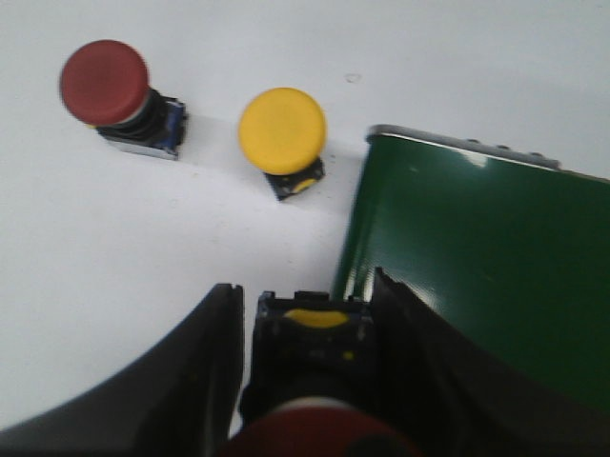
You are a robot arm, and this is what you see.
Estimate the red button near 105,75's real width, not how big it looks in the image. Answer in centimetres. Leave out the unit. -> 3.7
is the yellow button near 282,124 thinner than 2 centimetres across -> no
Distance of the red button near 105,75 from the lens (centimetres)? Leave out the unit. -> 20.4
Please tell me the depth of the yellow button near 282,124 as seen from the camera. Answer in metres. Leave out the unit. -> 0.199
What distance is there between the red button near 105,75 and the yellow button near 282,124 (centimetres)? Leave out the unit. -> 8.0
